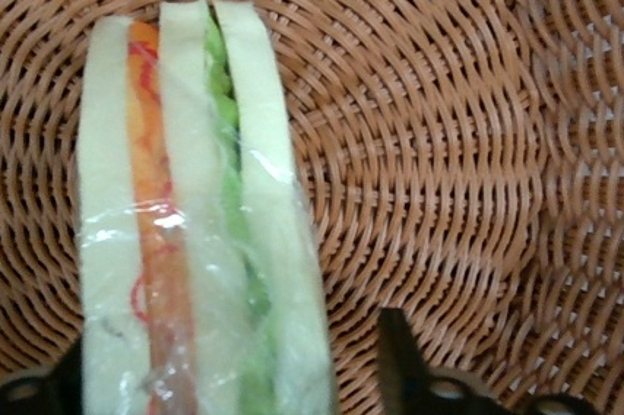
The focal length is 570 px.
1. Could you work out how far sideways the hand has to go to line up with the basket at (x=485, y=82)? (Unit: mm) Leave out the unit. Use signs: + is right.
+72
2. Need the vertical delta between the gripper's pointing axis and the basket in end-effector coordinates. (Unit: mm) Leave out the unit. Positive means down.
-69
3. In the approach direction, what's the distance between the fingertips and the basket? (Unit: mm) Leave out the unit.
28
4. What's the straight-line gap from fingertip to the sandwich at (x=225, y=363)? (Unit: mm) Leave out the unit.
55
